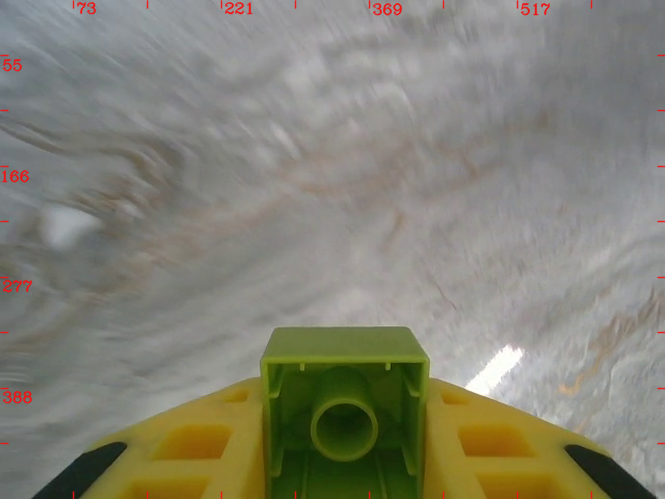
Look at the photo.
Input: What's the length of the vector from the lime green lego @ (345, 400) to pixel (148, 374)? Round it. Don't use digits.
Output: thirteen centimetres
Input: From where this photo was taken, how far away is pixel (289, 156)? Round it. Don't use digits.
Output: twenty centimetres
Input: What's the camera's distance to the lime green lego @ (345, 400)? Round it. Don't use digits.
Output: eight centimetres
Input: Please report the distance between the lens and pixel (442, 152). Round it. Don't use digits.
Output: twenty-one centimetres
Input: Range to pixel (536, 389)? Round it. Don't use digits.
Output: nineteen centimetres
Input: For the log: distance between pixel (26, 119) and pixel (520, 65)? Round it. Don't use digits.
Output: twenty-five centimetres
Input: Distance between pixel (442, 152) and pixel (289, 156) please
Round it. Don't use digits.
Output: eight centimetres
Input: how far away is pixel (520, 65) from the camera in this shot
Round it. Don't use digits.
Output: twenty-two centimetres
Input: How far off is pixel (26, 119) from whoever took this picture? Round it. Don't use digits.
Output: eighteen centimetres
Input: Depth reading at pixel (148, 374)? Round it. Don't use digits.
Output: eighteen centimetres
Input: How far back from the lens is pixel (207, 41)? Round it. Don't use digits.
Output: twenty centimetres
